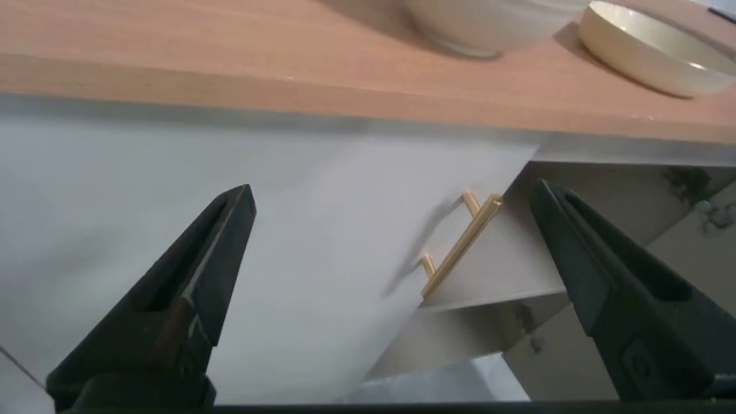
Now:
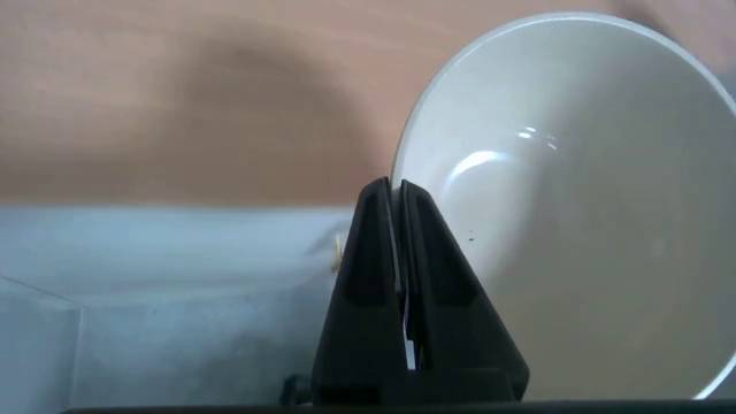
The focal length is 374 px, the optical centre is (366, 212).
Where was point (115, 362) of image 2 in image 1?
out of view
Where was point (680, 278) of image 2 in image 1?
out of view
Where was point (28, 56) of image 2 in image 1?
[141, 18]
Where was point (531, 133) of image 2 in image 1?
out of view
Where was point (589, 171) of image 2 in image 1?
out of view
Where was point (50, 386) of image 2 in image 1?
out of view
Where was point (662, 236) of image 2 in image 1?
out of view
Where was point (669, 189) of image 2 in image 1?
out of view
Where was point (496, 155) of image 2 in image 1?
out of view
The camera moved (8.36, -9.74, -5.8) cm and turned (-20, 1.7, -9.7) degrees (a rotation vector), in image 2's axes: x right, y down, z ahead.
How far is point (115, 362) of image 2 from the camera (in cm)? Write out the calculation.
Match in image 1: out of view, so can't triangulate
Estimated depth ≈ 77.1 cm
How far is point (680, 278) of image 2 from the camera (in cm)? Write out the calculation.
Match in image 1: out of view, so can't triangulate
Estimated depth ≈ 15.1 cm
